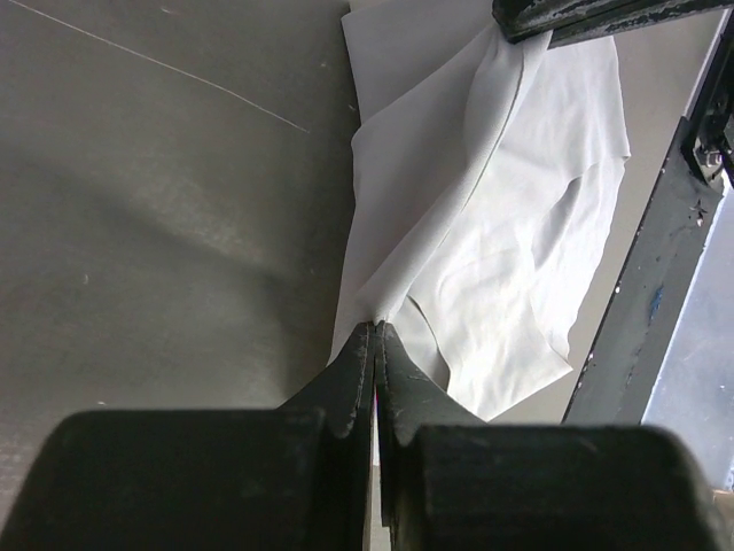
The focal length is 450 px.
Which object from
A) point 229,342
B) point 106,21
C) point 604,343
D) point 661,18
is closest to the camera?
point 661,18

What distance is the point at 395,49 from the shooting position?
161 mm

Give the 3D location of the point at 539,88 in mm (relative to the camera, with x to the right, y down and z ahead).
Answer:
(89, -100, 237)

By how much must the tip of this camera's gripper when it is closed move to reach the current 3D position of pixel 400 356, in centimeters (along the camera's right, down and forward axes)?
(0.6, 0.1, -3.9)

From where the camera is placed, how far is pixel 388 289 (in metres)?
0.133

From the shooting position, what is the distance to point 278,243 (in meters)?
0.163

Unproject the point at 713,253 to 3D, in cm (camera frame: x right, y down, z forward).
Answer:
(32.6, -2.2, 42.4)

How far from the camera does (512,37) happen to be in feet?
0.336

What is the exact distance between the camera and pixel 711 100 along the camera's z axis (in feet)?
1.172

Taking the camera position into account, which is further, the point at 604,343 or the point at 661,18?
the point at 604,343

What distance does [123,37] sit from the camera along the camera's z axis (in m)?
0.124

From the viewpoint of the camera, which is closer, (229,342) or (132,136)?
(132,136)

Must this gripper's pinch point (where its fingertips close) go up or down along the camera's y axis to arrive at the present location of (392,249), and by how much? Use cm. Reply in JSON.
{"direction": "up", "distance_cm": 2.7}

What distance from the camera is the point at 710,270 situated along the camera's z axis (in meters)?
0.425

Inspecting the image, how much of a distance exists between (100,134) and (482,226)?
167 millimetres

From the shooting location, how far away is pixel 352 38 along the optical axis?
0.164 metres

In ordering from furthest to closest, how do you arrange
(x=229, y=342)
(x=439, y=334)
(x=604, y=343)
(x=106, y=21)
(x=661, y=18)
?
1. (x=604, y=343)
2. (x=439, y=334)
3. (x=229, y=342)
4. (x=106, y=21)
5. (x=661, y=18)

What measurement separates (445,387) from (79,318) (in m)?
0.165

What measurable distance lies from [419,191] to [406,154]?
0.049 ft

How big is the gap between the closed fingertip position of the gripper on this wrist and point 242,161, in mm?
73

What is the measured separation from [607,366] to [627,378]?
0.037m

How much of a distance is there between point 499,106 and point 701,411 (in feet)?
1.739

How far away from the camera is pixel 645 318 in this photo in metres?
0.359

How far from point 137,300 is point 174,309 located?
0.039ft

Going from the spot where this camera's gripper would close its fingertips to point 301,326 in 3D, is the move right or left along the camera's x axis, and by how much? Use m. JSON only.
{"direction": "left", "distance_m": 0.029}

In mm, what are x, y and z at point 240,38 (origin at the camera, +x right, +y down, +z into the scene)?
(-43, -76, 143)

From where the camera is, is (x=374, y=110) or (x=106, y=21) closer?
(x=106, y=21)
